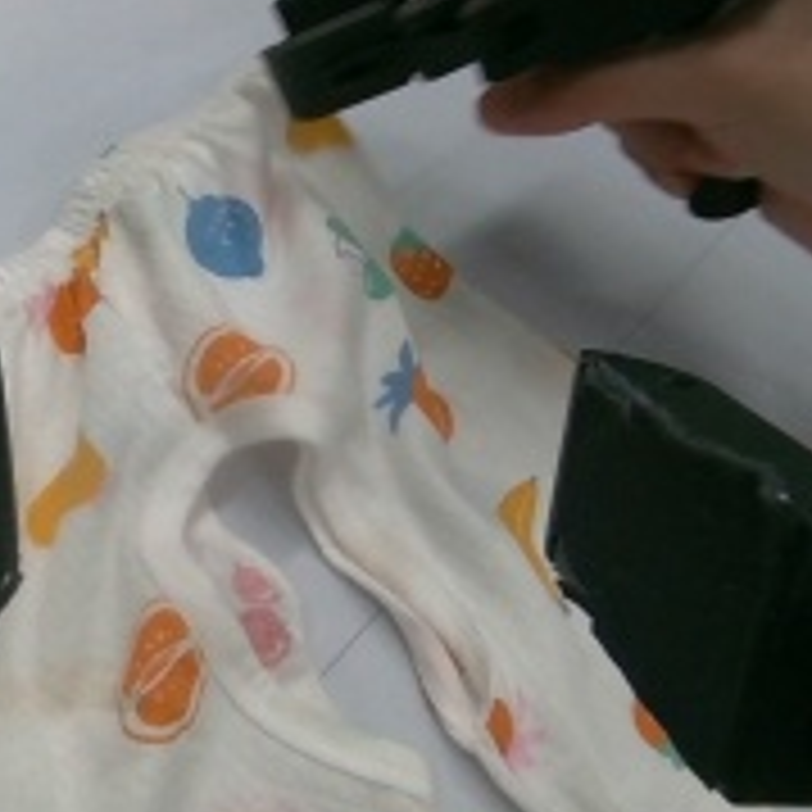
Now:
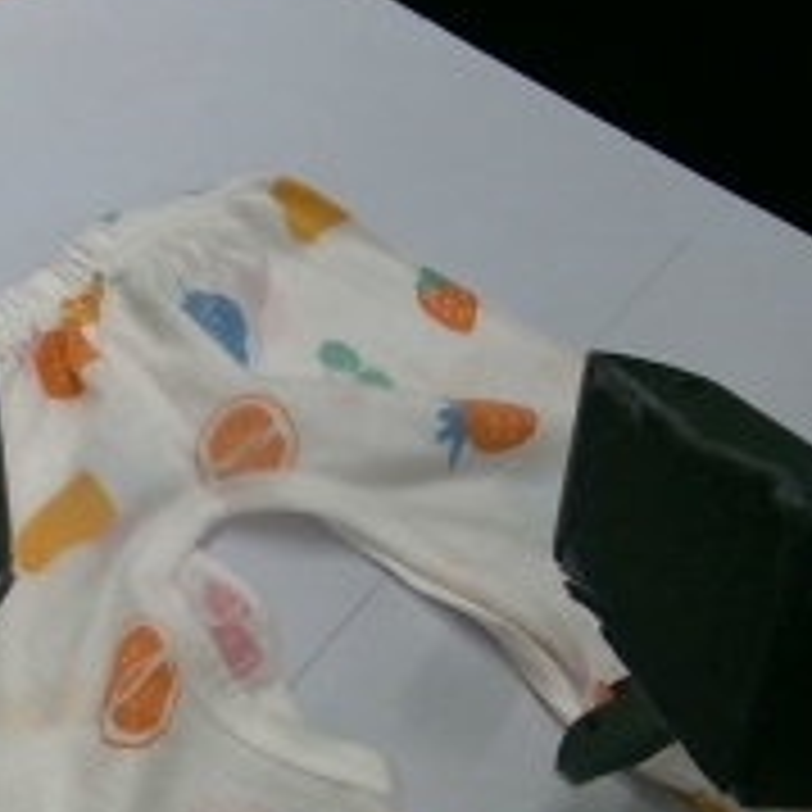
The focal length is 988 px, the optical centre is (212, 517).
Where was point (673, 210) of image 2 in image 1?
hidden
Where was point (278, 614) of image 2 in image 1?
[312, 598]
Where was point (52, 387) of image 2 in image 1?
[64, 341]
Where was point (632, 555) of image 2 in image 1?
on the gripper
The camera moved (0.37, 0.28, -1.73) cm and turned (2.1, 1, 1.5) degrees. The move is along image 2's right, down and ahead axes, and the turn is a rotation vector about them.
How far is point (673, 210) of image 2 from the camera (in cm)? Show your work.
Same point in image 1: hidden, so can't triangulate
Depth ≈ 43.6 cm
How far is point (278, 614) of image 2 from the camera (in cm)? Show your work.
Same point in image 1: (312, 598)
Lens distortion: small
Without the rotation = (312, 598) rotated by (-2.1, -1, -1.5) degrees = (298, 632)
Shift in x = 298 - 278 = 20 px
Pixels from centre = 298 - 212 = 86 px
Depth = (focal length × move right - pixels from centre × move ahead) / shift = (988 × 0.37 - 86 × (-1.73)) / 20 = (365.56 - (-148.78)) / 20 = 514.34 / 20 = 25.7 cm
